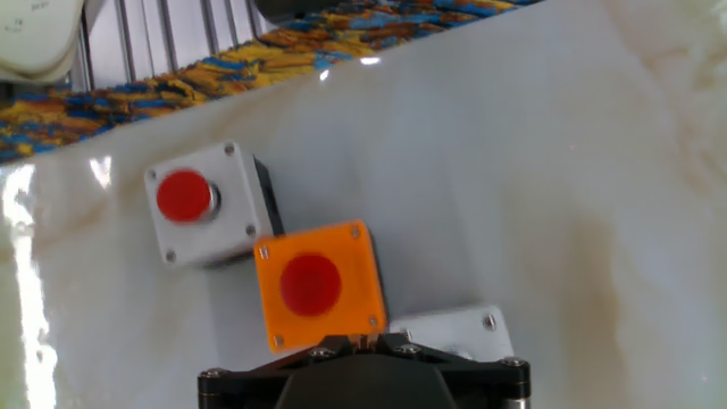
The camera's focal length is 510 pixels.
If I'm looking through this camera, how far away is the surface at x=567, y=373 in mm?
379 millimeters
Say the depth of the surface at x=410, y=163. (Unit: mm)
415 millimeters
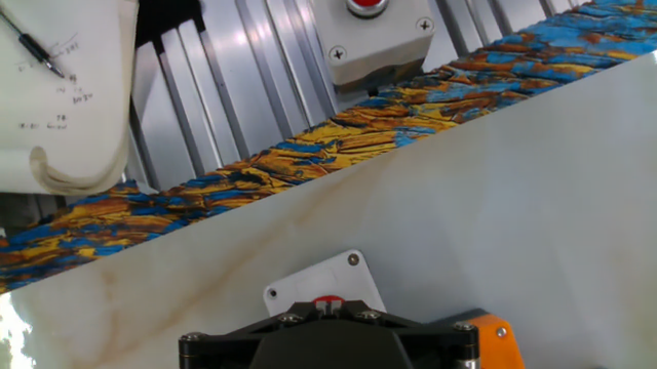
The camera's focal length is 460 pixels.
If I'm looking through this camera, how far away is the surface at x=479, y=298 in mm?
304 millimeters
Say the depth of the surface at x=22, y=73. (Unit: mm)
323 millimeters
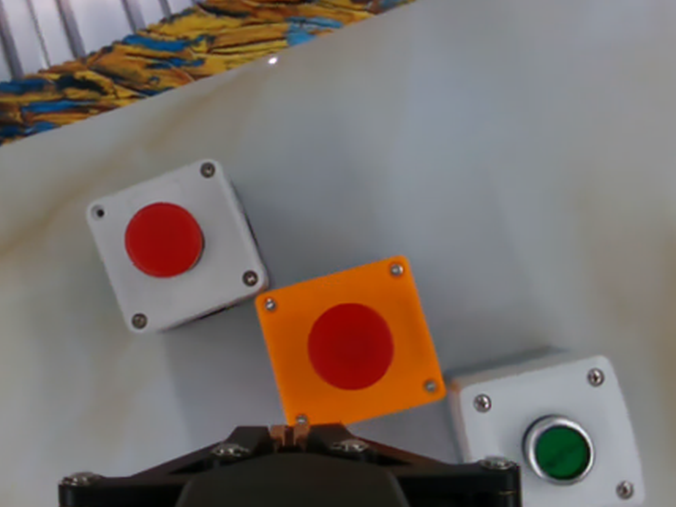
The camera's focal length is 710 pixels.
If I'm looking through this camera, how far away is the surface at x=123, y=78 in mm?
426 millimeters
Say the depth of the surface at x=545, y=226. (Unit: mm)
419 millimeters
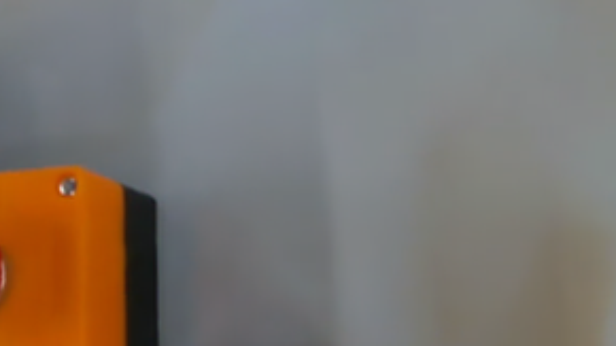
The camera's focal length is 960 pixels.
If I'm looking through this camera, how far away is the surface at x=400, y=119 in mm?
372 millimeters
Say the depth of the surface at x=234, y=111. (Unit: mm)
389 millimeters
